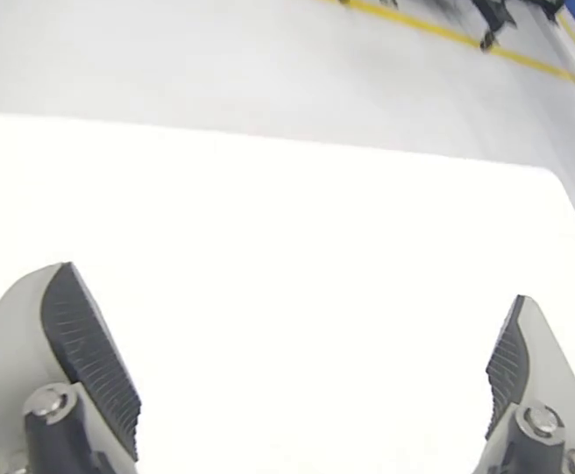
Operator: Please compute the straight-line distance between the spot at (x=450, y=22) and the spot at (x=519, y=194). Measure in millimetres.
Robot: 2186
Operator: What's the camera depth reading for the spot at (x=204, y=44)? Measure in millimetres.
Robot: 1516
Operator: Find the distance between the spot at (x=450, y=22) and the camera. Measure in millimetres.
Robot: 2364
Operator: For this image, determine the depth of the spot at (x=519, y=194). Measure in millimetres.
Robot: 581
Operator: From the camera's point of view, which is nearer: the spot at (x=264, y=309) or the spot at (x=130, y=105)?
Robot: spot at (x=264, y=309)
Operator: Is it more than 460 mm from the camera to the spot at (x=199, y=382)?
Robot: No.
